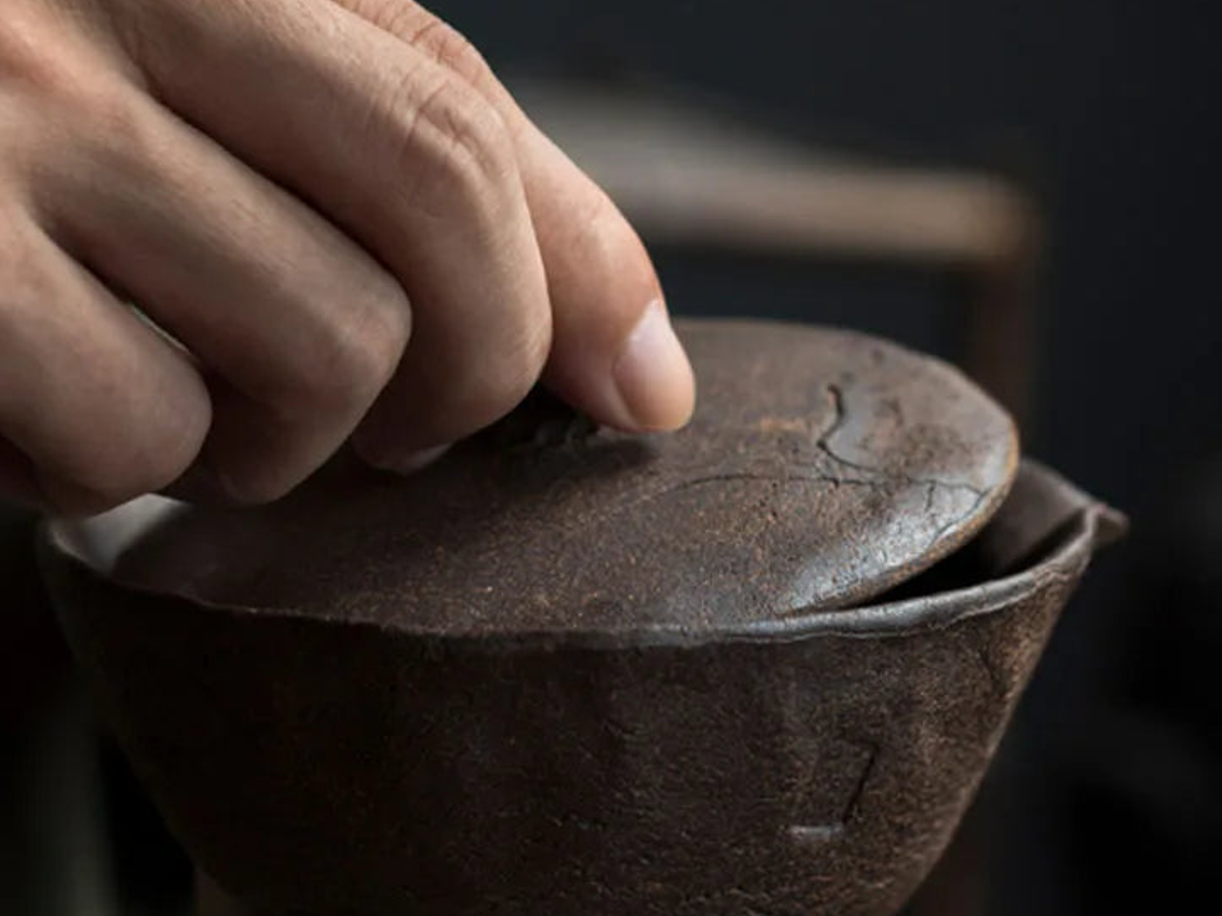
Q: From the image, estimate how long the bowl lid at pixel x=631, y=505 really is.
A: 97 mm.
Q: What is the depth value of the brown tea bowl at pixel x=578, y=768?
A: 322 mm.
